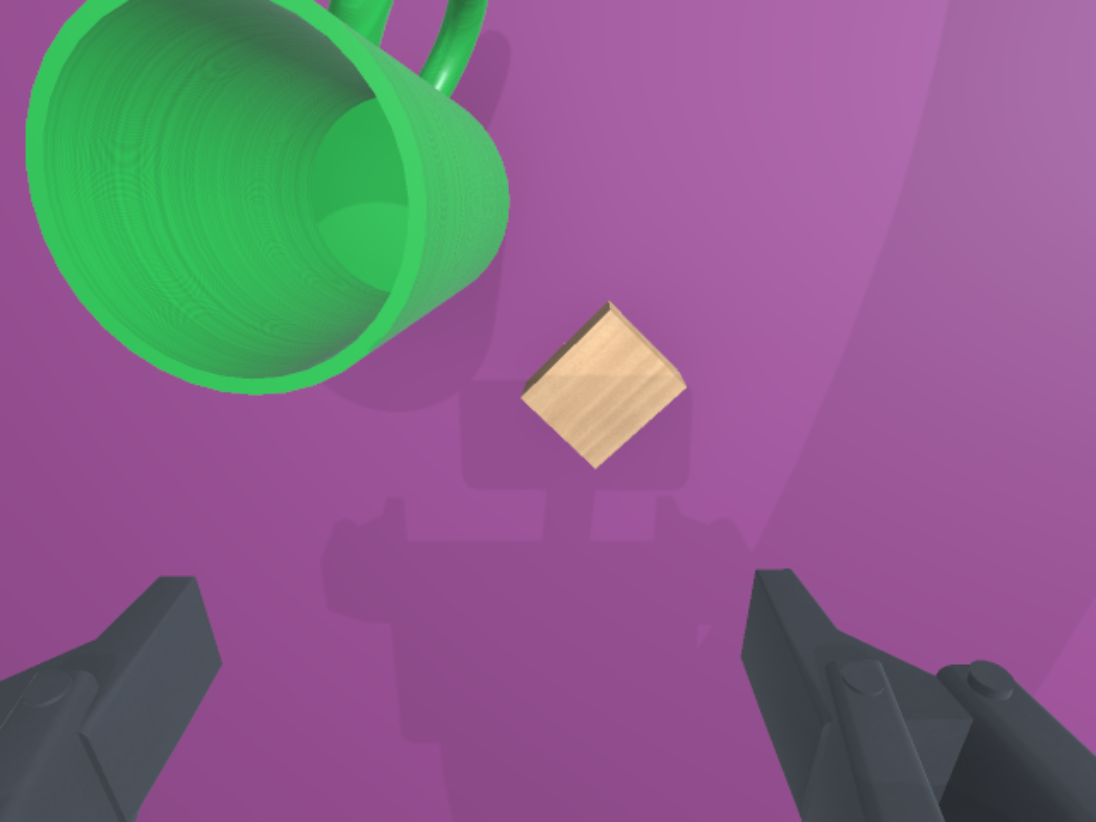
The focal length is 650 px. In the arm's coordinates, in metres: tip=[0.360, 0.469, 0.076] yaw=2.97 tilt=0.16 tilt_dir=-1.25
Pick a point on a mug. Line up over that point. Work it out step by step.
Mug: pixel (259, 182)
Spot straight below the gripper: (538, 400)
Offset right in the picture ≈ -0.075 m
Offset up in the picture ≈ 0.067 m
Picture right, in the arm's axes = (cos(yaw), sin(yaw)) = (cos(2.97), sin(2.97)) = (-0.985, 0.171)
Picture up, in the arm's axes = (-sin(yaw), cos(yaw)) = (-0.171, -0.985)
Move = offset right * picture right + offset up * picture up = -0.075 * (-0.985, 0.171) + 0.067 * (-0.171, -0.985) = (0.062, -0.079) m
New position = tip + move = (0.360, 0.469) + (0.062, -0.079) = (0.422, 0.390) m
Distance to move = sqrt(0.062^2 + (-0.079)^2) = 0.100 m
Already lined up (within 0.02 m)? 0.100 >= 0.02, so no
